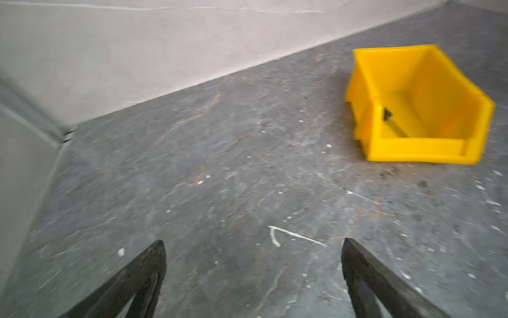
The bin at [422, 113] is positioned to the gripper's right.
The forward distance from the fingertips along the gripper's pointing direction to the bin at [422, 113] is twenty-three centimetres.
